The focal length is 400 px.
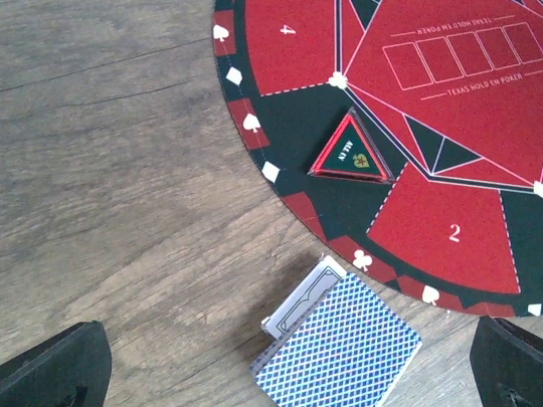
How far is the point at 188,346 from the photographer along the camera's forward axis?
9.95 inches

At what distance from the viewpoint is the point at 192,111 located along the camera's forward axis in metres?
0.300

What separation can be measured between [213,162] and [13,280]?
14.6 centimetres

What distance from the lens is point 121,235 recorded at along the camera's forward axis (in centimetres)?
26.4

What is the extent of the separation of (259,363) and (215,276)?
6.5 centimetres

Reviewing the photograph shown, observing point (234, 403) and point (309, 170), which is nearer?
point (234, 403)

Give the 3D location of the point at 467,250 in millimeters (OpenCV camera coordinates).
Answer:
(157, 38, 309)

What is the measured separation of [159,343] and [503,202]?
0.295m

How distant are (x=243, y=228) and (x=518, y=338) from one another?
0.217 meters

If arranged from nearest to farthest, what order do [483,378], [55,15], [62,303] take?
[483,378] < [62,303] < [55,15]

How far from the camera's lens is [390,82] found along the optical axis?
342 mm

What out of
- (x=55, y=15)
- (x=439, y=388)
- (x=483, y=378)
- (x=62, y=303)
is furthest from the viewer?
(x=55, y=15)

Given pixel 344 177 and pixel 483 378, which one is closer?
pixel 483 378

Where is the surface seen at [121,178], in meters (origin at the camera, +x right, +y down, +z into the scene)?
(-0.103, -0.017, 0.275)

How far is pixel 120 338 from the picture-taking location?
247 millimetres

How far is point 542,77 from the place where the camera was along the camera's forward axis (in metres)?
0.383

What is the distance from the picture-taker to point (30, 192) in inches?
10.28

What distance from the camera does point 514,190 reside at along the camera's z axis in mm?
335

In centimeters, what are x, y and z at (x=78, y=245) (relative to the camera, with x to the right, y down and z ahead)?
(-12.4, 2.7, 25.8)

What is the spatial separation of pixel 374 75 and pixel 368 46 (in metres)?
0.030

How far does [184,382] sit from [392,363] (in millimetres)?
128

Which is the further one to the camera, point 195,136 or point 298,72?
point 298,72

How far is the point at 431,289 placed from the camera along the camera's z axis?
293mm
